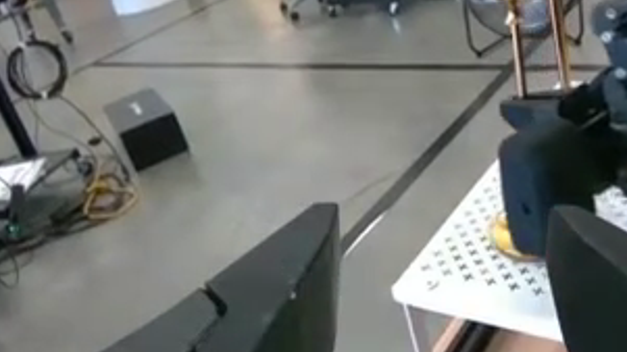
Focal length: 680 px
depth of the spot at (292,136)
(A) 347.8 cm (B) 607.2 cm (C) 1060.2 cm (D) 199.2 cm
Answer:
(A)
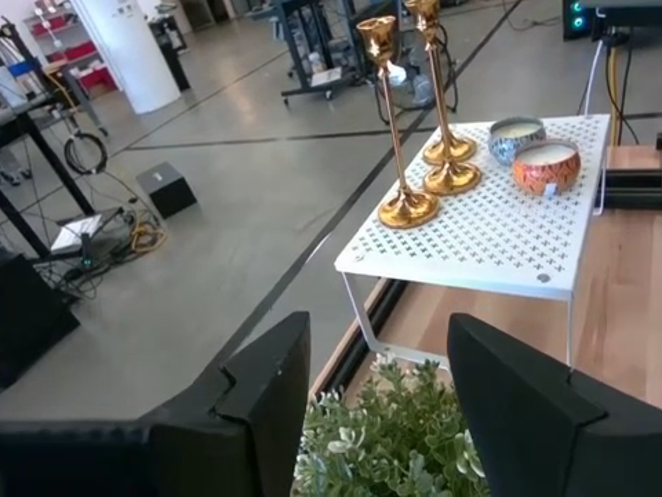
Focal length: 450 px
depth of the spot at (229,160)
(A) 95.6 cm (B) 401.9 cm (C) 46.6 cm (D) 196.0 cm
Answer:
(B)
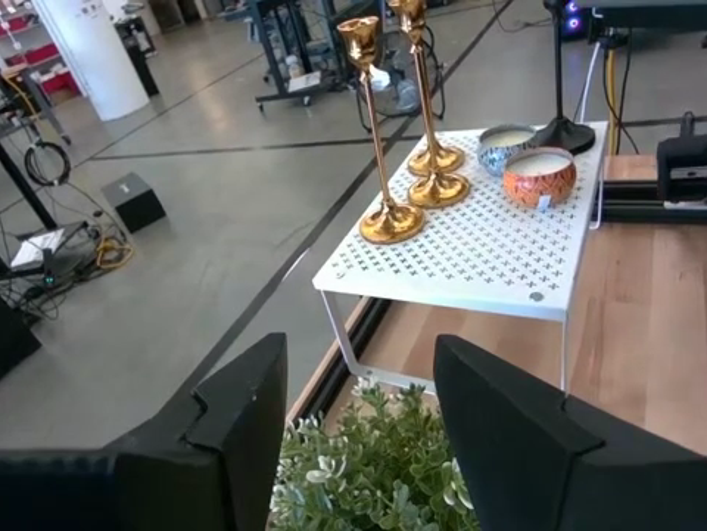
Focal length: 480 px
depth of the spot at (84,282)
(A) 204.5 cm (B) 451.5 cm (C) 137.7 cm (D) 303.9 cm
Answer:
(D)
